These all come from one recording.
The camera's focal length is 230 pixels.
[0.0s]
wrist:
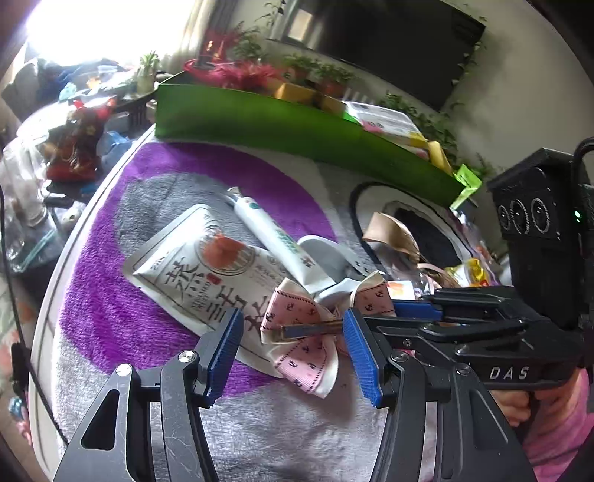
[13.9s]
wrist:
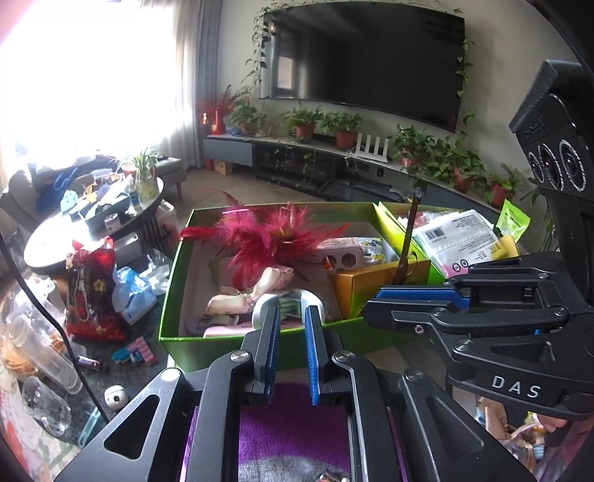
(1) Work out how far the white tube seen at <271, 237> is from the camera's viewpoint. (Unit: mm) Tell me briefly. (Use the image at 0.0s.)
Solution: Roughly 154 mm.
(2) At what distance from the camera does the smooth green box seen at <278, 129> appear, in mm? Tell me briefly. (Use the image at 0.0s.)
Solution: Around 255 mm.
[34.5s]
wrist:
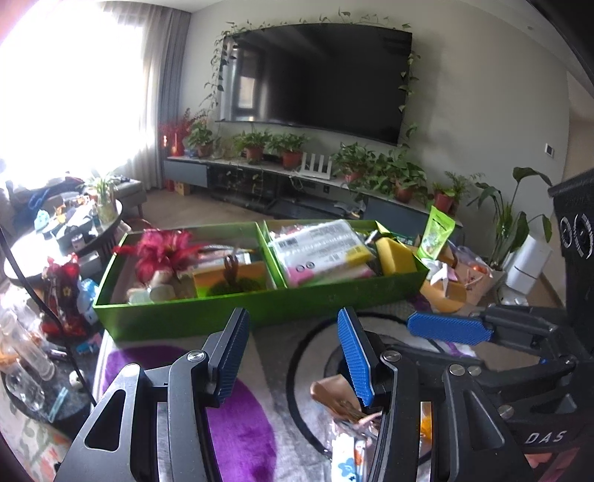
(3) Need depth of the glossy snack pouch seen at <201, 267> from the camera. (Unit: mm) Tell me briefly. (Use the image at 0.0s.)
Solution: The glossy snack pouch seen at <201, 267> sits about 122 mm away.
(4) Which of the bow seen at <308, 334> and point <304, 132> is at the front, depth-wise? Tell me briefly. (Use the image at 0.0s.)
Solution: That's the bow seen at <308, 334>.
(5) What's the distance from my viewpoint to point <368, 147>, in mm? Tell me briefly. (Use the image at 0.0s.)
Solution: Maybe 292 mm.
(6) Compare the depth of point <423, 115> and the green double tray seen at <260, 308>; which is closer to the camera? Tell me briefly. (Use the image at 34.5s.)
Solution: That's the green double tray seen at <260, 308>.
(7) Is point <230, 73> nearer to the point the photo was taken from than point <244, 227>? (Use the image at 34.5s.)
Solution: nope
